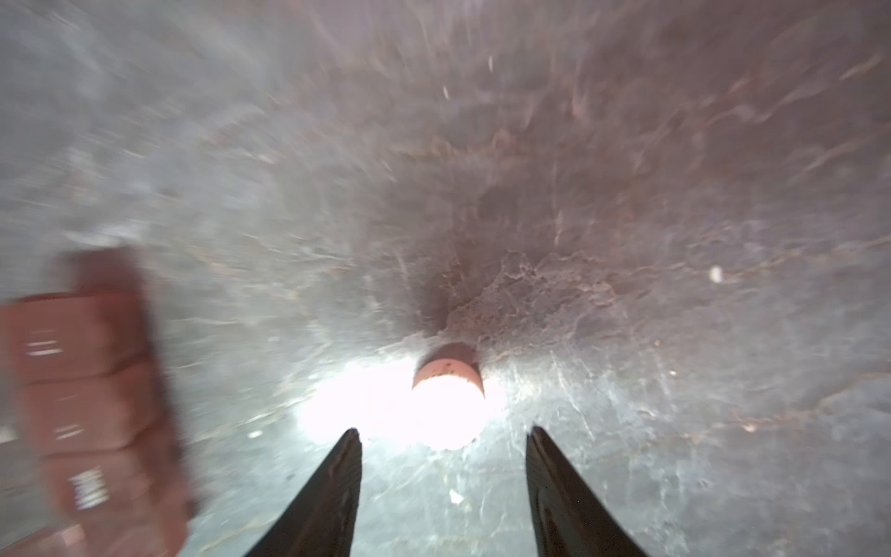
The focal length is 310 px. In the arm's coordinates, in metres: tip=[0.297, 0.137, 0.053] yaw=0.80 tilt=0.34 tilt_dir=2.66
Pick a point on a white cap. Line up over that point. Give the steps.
White cap: at (448, 405)
Where the gripper would land: (444, 396)
Gap right in the image: about 0.002 m
Gap up in the image: about -0.004 m
Image right, in the arm's axes = (cos(yaw), sin(yaw)) = (cos(0.80), sin(0.80)) = (0.697, 0.717)
Image up, in the arm's axes = (-sin(yaw), cos(yaw)) = (-0.717, 0.697)
Move = gap right * image right + gap up * image up = 0.002 * (0.697, 0.717) + (-0.004) * (-0.717, 0.697) = (0.004, -0.001) m
Goal = tip + move = (0.297, 0.137) + (0.004, -0.001) = (0.301, 0.136) m
Distance to move = sqrt(0.004^2 + (-0.001)^2) = 0.004 m
Lined up before the move (within 0.02 m)? 0.004 < 0.02, so yes
